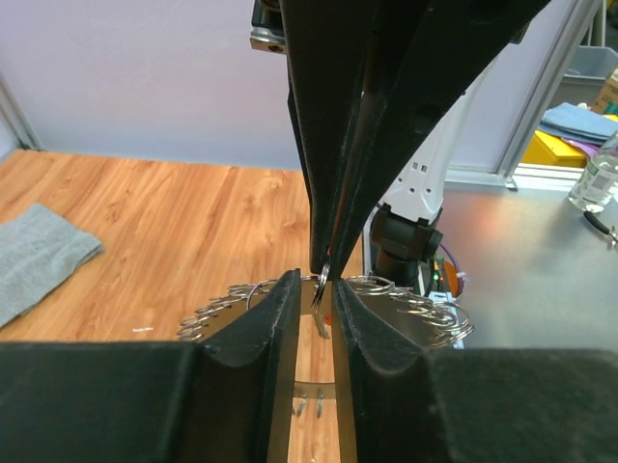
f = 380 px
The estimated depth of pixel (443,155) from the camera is 41 cm.
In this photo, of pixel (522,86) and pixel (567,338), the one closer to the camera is pixel (567,338).
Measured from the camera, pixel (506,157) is 76 cm away.
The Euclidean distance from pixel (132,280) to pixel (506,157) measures 72 cm.
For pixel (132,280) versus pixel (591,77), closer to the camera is pixel (132,280).
